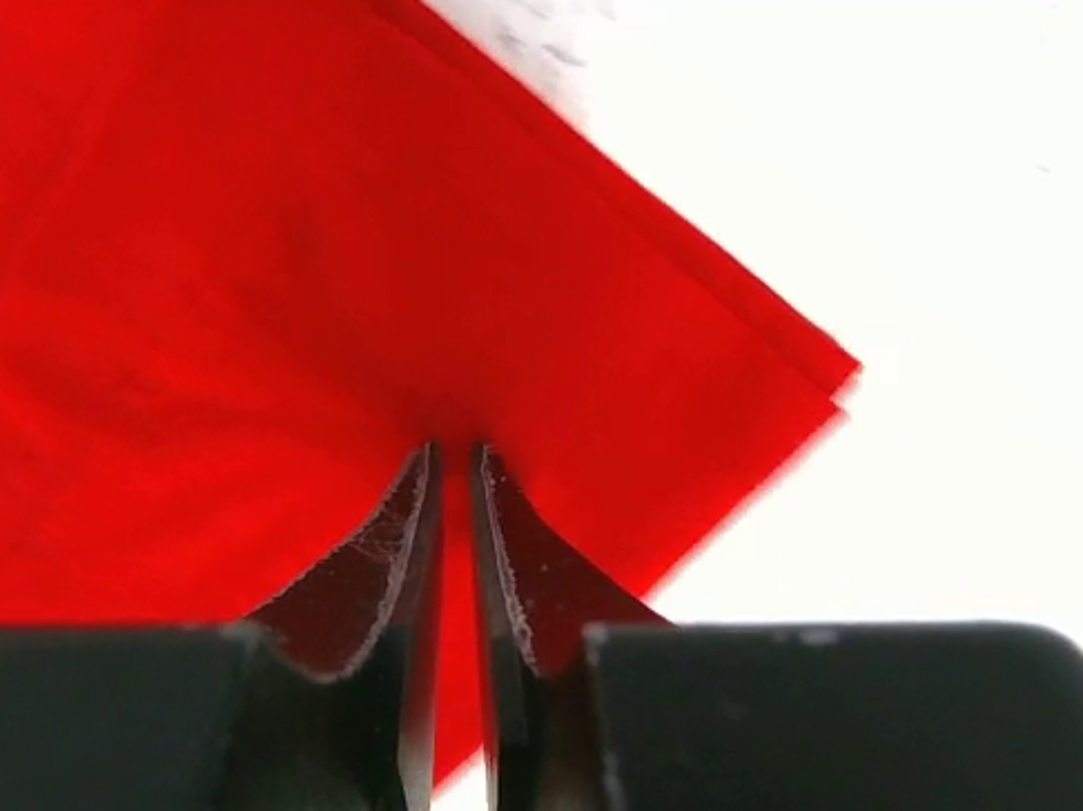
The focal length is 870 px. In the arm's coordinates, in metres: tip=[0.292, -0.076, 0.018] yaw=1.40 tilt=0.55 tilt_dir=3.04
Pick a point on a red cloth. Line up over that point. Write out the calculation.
Red cloth: pixel (154, 226)
Where the gripper would land: (454, 471)
Offset right in the picture: about -0.048 m
Offset up in the picture: about 0.041 m
Picture right, in the arm's axes = (cos(yaw), sin(yaw)) = (cos(1.40), sin(1.40)) = (0.170, 0.985)
Picture up, in the arm's axes = (-sin(yaw), cos(yaw)) = (-0.985, 0.170)
Move = offset right * picture right + offset up * picture up = -0.048 * (0.170, 0.985) + 0.041 * (-0.985, 0.170) = (-0.049, -0.040) m
New position = tip + move = (0.292, -0.076) + (-0.049, -0.040) = (0.243, -0.116) m
Distance to move = sqrt((-0.049)^2 + (-0.040)^2) = 0.063 m
Lined up before moving (within 0.02 m)? 0.063 >= 0.02, so no
